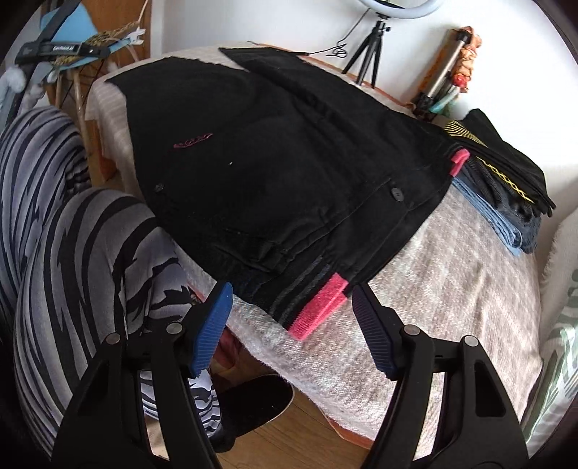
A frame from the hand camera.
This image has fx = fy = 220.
Give a pixel on any pants, and its distance along the optical axis in centimeters. Answer in JSON.

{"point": [275, 173], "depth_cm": 19.7}

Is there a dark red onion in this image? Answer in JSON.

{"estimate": false}

